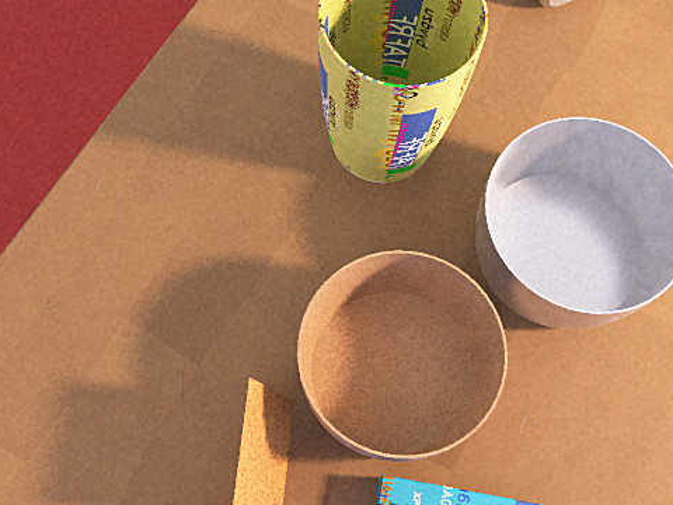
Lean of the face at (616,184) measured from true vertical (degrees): 13
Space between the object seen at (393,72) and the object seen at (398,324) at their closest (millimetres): 57
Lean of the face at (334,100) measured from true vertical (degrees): 3
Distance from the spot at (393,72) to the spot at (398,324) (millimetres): 158
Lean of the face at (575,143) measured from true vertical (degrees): 5
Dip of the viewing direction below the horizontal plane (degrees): 71
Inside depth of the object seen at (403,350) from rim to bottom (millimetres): 53
